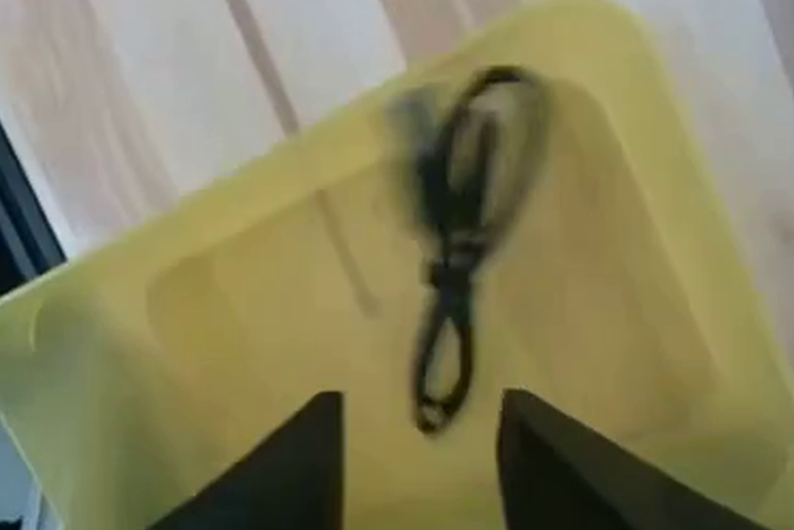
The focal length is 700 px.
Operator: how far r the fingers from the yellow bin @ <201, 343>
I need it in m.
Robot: Close to 0.155 metres.
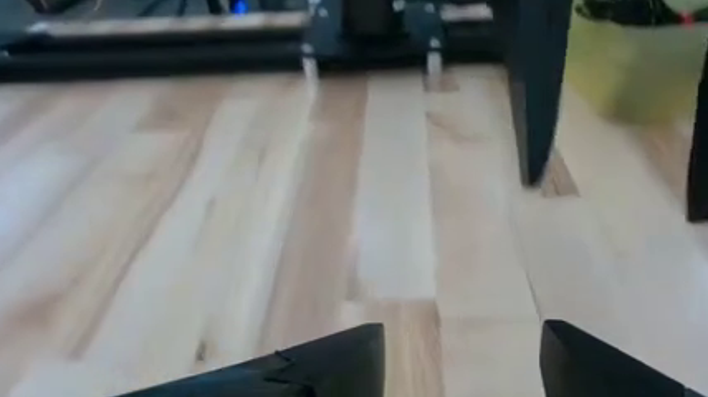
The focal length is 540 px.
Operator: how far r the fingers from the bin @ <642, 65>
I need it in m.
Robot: Close to 0.315 metres.
